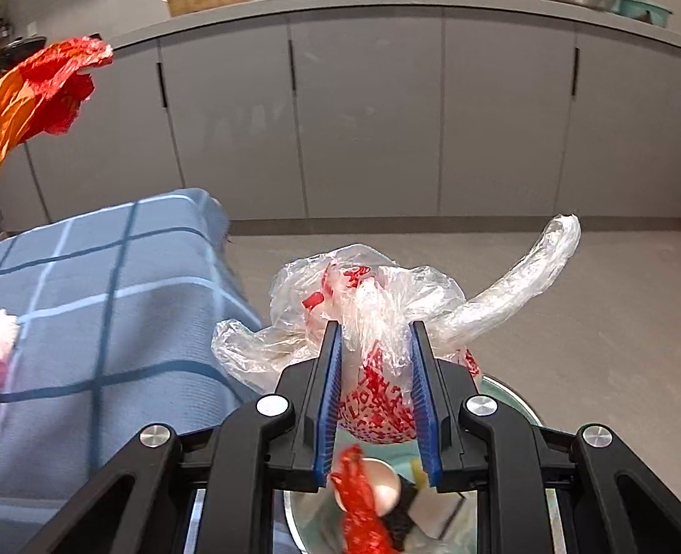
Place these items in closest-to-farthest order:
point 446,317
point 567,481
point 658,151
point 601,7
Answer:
point 567,481 → point 446,317 → point 601,7 → point 658,151

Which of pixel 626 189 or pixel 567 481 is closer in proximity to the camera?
pixel 567 481

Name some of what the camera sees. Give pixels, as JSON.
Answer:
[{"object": "thin clear plastic bag", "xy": [370, 322]}]

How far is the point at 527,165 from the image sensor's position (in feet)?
3.54

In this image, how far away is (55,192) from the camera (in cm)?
131.4

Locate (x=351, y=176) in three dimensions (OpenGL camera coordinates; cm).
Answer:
(3.3, 30.9, -117.3)

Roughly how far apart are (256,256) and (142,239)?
2.854 ft

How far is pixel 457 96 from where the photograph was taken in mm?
979

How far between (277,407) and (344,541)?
34.0 cm

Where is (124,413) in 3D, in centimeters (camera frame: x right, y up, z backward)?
(-14.1, -9.1, -21.2)

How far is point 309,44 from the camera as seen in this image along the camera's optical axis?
3.054 feet

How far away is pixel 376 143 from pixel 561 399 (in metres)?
0.86

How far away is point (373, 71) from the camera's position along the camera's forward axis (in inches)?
37.91

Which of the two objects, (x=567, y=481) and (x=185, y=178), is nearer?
(x=567, y=481)

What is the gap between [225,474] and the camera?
5.9 cm

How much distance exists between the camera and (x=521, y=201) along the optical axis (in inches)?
45.63

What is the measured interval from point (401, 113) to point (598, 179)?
0.72 meters

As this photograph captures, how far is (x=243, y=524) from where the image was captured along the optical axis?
4.9 centimetres
